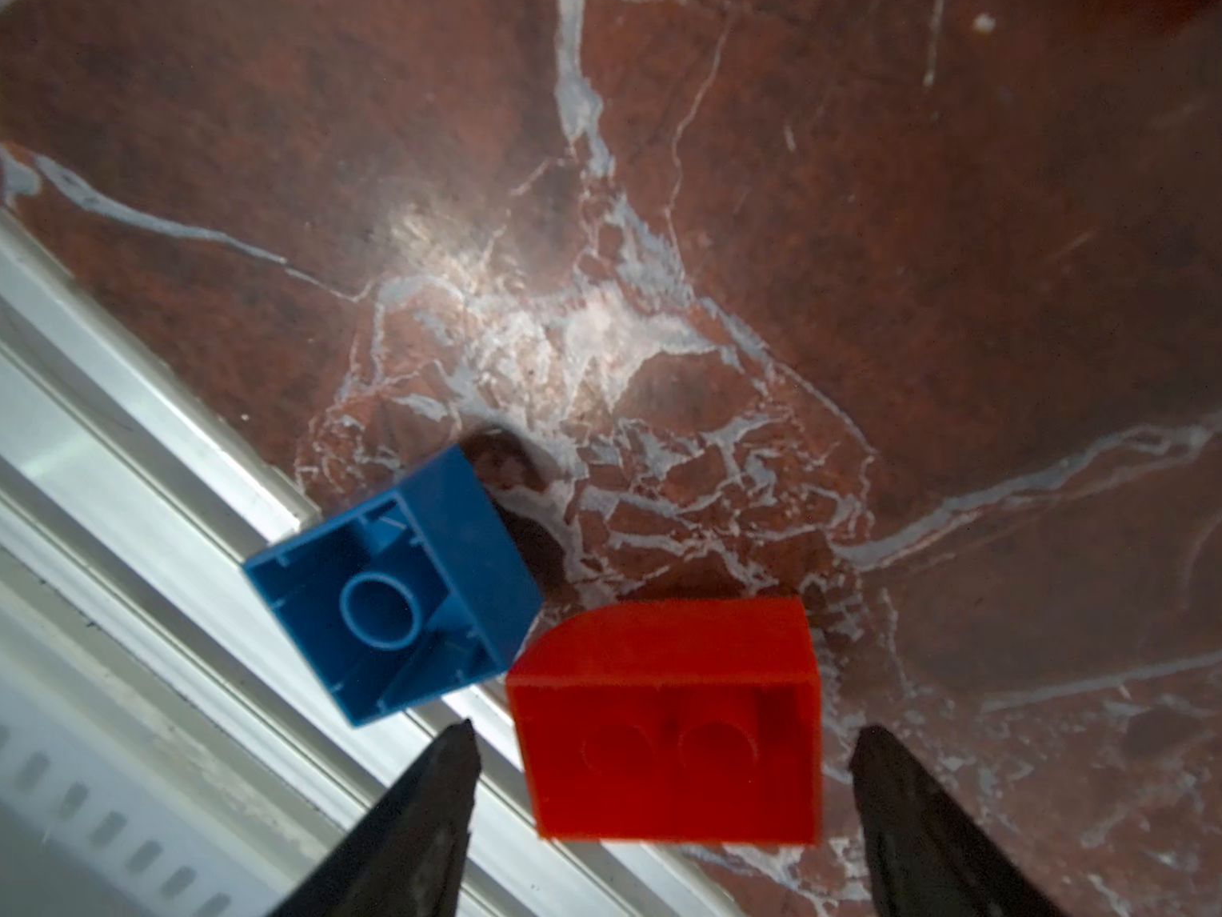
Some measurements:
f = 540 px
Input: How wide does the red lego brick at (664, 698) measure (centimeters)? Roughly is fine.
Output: 5
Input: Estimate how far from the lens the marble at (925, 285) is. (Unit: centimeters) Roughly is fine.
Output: 8
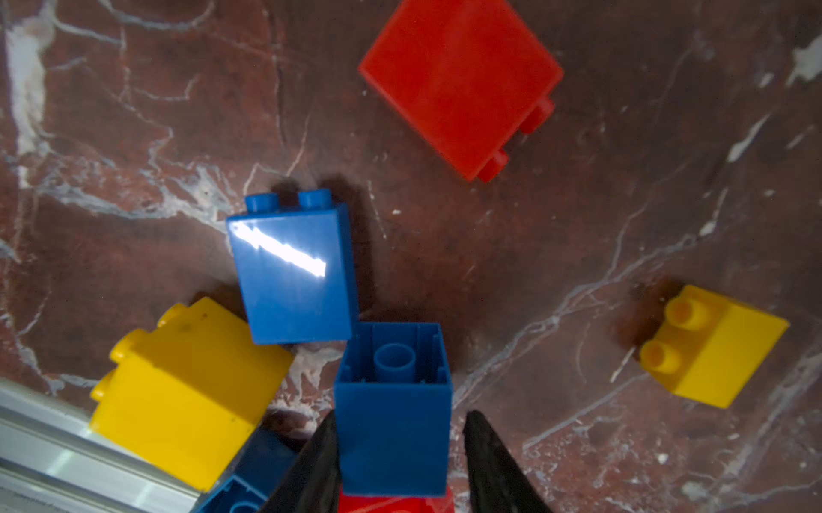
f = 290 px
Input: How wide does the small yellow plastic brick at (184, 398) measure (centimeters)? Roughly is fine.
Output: 4
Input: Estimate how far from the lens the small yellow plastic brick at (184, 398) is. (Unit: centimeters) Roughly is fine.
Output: 8
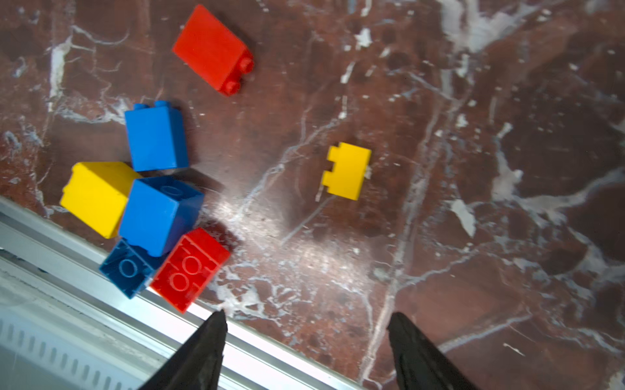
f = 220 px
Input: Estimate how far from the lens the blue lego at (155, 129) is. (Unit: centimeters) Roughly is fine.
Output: 15
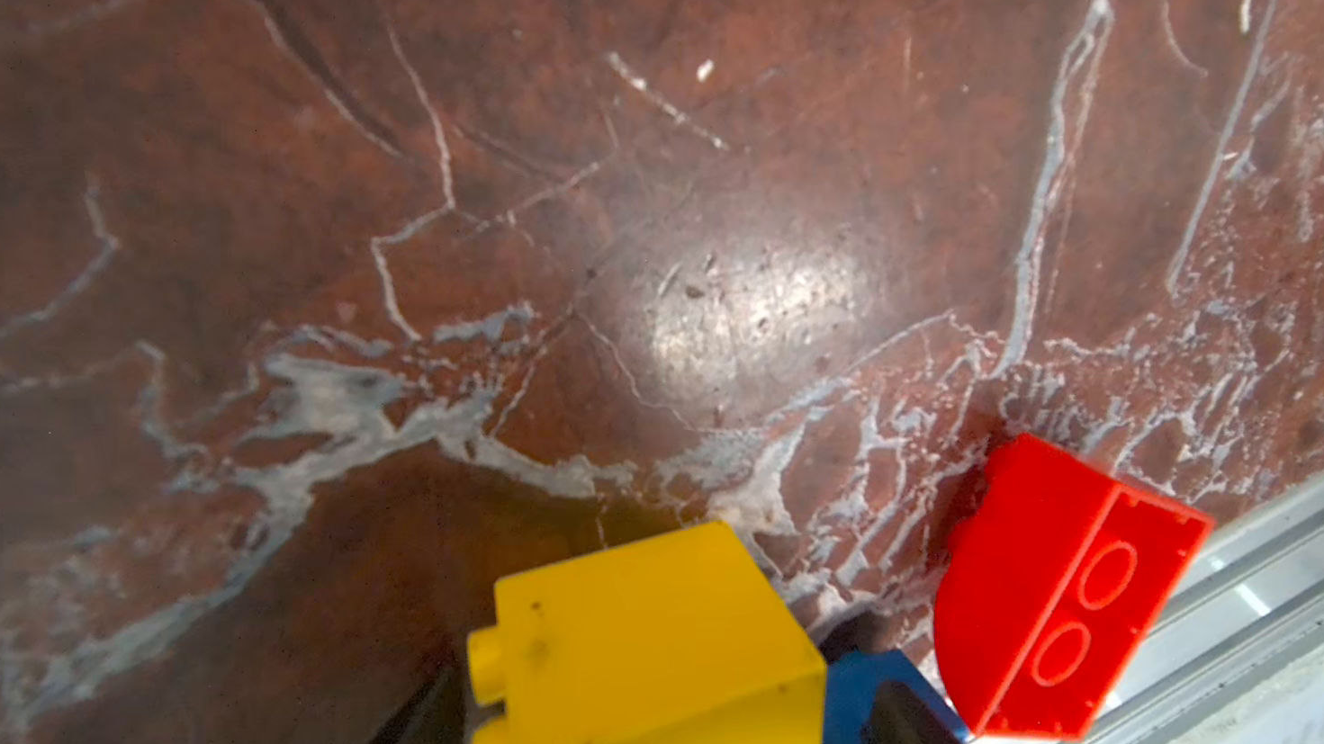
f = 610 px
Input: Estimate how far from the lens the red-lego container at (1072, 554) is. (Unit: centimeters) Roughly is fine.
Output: 10
